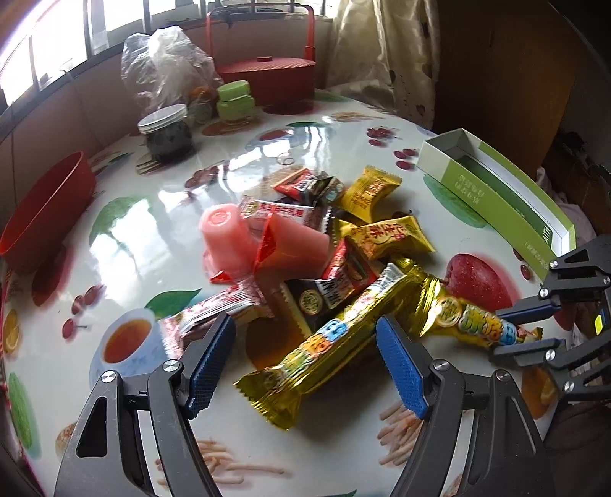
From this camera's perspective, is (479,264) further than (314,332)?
Yes

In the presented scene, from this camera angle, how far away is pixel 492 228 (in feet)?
0.64

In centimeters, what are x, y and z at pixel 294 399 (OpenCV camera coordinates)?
(-0.5, 7.0, 10.1)

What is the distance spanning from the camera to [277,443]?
9.8 centimetres

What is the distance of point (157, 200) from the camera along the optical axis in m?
0.21

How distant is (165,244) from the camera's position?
173mm

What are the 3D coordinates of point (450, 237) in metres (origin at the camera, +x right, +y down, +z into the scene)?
(0.134, -0.017, 0.183)

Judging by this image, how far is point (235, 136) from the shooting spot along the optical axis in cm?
28.3

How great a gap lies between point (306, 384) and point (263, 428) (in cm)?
3.9

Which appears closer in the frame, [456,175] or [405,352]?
[405,352]

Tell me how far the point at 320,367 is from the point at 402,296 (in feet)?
0.22

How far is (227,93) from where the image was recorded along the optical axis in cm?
27.0

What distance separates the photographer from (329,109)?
1.137 ft

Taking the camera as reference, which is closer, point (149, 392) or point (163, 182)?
point (149, 392)

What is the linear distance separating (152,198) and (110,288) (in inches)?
4.25

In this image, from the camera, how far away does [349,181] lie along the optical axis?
0.22 metres

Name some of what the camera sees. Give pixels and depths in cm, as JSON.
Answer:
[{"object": "green box", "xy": [493, 184], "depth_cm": 24.1}]

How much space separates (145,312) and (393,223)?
194 mm
